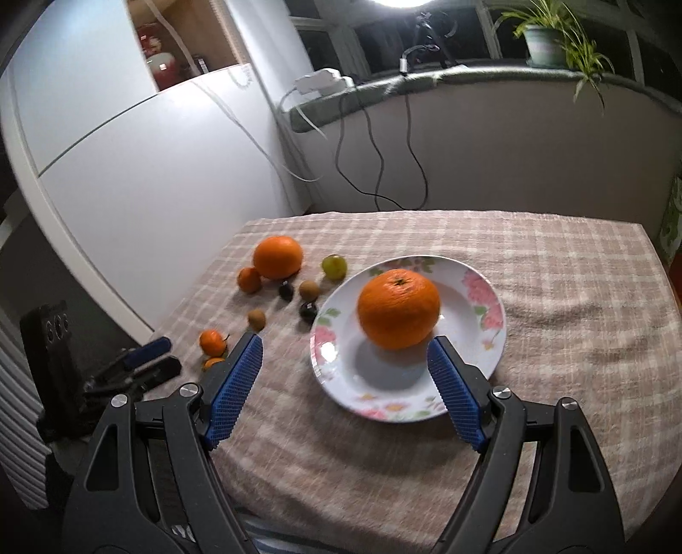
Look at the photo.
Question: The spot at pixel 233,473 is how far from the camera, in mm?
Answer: 182 millimetres

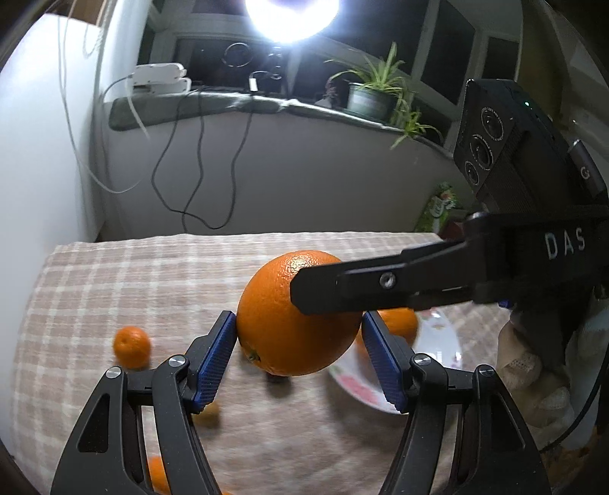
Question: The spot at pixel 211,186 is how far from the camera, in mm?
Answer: 543 millimetres

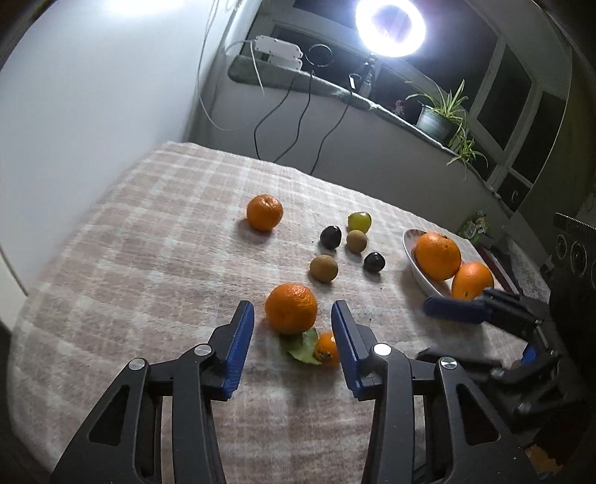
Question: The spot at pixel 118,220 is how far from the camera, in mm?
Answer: 176 millimetres

